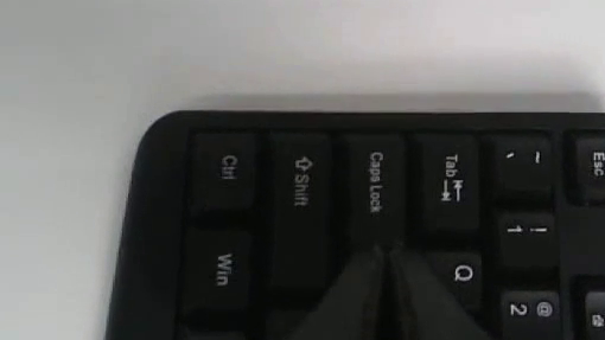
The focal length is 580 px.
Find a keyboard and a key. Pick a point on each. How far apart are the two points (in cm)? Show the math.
Keyboard: pixel (536, 213), depth ≈ 14.9 cm
Key: pixel (301, 155), depth ≈ 14.9 cm
Gap across the image ≈ 6.2 cm
Depth gap = 14.9 - 14.9 = 0.0 cm
Straight-line distance = sqrt(gap across the image^2 + depth gap^2) = sqrt(6.2^2 + 0.0^2) = 6.2 cm
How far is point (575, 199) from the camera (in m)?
0.151
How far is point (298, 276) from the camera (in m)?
0.144
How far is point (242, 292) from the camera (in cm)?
14.3
